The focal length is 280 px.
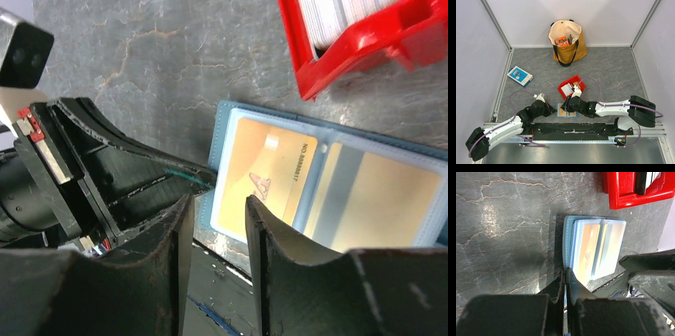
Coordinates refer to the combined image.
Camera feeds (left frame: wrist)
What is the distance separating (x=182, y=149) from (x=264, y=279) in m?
0.182

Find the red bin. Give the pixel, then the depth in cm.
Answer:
(329, 66), 10.4 cm

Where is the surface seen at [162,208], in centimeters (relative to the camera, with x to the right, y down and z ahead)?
(-4.5, 3.0, 20.7)

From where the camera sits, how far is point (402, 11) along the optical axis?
0.250ft

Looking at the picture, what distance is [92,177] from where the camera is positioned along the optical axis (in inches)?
7.17

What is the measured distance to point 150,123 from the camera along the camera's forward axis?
11.17 inches

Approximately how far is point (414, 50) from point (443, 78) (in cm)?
5.6

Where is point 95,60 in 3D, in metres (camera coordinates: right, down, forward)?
(-0.157, -0.134, 0.336)

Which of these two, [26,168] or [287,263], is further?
[26,168]

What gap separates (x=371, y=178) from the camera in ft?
0.487

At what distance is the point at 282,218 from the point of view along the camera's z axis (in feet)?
0.605

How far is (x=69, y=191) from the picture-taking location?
17.9 cm

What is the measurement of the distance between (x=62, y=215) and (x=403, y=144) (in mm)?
205

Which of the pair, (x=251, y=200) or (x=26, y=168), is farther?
(x=26, y=168)

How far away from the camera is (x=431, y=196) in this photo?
0.433 ft

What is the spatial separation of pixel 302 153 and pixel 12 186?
188 mm

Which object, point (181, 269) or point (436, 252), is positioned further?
point (181, 269)

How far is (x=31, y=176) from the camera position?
0.179 metres
